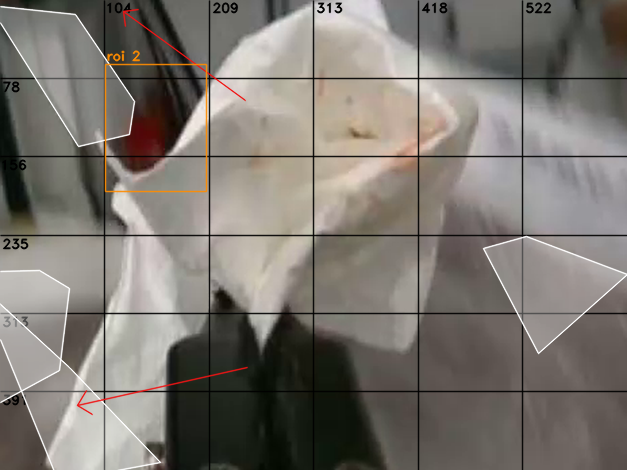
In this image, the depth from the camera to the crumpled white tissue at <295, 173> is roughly 0.5 feet.
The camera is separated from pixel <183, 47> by 9.1 feet.
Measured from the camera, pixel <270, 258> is 0.5 feet away.
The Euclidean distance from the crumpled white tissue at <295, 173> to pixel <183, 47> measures 9.0 feet.
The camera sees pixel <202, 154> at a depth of 0.5 feet.
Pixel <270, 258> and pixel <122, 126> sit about 9.1 feet from each other.
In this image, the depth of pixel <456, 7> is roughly 9.8 feet.
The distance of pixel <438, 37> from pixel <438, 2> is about 0.3 feet.
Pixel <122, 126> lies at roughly 9.1 feet from the camera.
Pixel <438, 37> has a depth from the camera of 9.8 feet.
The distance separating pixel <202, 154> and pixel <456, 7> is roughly 9.8 feet.
